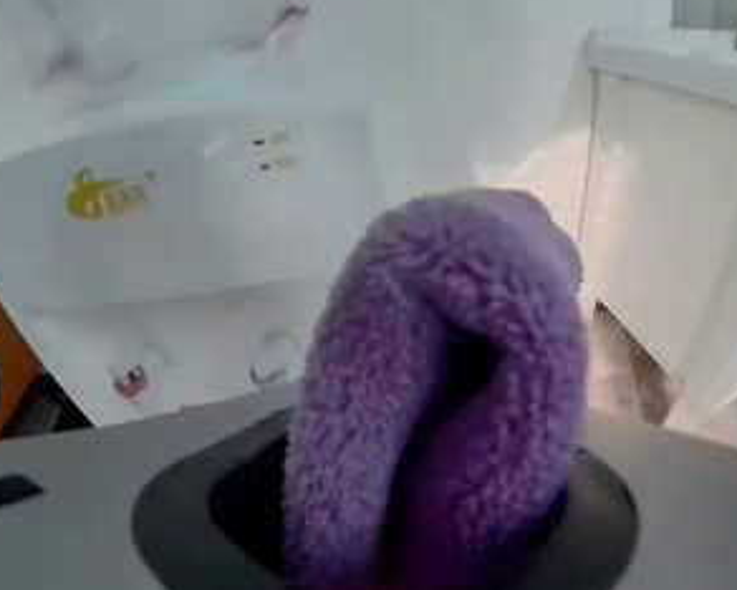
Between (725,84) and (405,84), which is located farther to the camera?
(405,84)

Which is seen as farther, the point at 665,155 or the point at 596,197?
the point at 596,197

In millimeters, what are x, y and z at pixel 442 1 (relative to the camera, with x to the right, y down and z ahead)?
(113, -455, 468)

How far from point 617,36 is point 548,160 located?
29.6 centimetres

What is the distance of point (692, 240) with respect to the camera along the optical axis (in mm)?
534

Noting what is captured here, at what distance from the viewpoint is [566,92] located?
2.027 ft

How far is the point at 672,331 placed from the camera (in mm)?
644

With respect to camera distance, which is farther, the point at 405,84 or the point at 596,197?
the point at 596,197

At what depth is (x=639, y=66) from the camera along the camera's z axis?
1.559ft

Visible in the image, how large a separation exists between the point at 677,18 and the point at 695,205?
21.62 inches

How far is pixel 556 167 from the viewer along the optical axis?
29.03 inches

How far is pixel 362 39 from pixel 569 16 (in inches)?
16.11

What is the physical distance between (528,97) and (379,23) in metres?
0.327

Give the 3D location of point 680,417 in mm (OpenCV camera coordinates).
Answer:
(634, 299, 674)

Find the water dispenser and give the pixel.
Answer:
(167, 205)

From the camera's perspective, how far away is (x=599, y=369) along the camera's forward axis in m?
0.941

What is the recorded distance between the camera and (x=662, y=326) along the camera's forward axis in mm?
671

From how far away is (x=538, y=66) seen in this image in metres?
0.574

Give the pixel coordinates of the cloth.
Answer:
(430,397)
